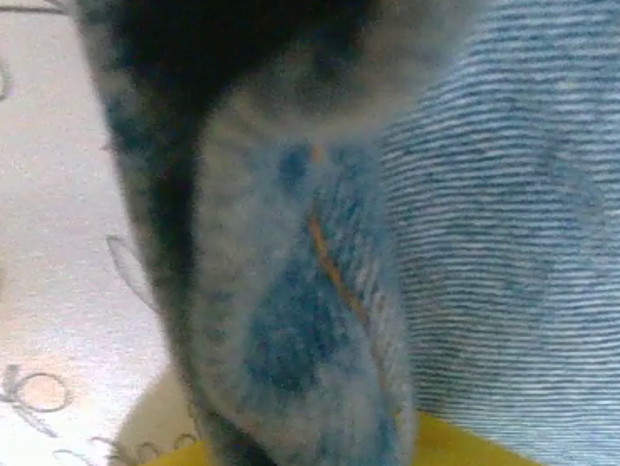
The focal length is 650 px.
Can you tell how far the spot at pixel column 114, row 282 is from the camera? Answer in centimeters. 8
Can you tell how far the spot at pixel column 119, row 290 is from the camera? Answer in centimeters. 8
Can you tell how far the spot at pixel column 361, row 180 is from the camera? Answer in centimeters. 7
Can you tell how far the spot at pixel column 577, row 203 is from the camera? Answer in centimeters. 8
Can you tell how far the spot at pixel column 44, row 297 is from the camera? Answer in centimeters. 8
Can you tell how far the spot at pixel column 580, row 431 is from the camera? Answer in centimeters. 9
